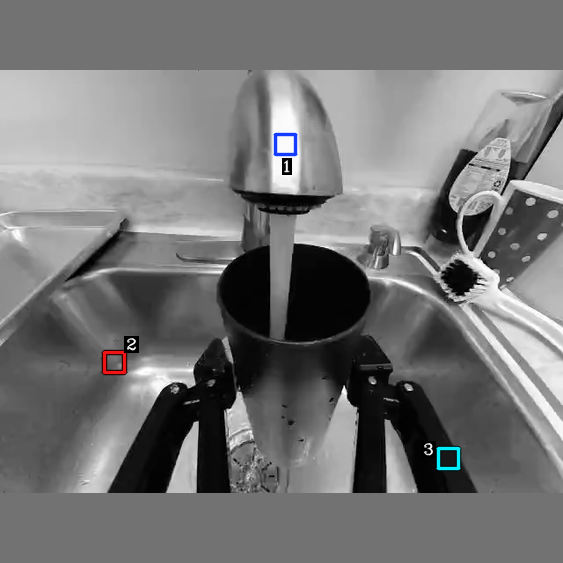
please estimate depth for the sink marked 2 0.339 meters
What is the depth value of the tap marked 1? 0.076 meters
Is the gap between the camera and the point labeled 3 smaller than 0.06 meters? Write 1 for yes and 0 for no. 0
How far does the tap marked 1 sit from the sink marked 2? 0.423 meters
